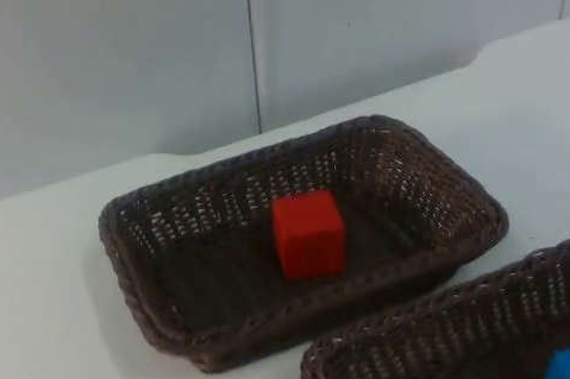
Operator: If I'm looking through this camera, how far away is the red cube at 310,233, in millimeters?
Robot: 566 millimeters
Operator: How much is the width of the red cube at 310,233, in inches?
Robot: 2.2 inches
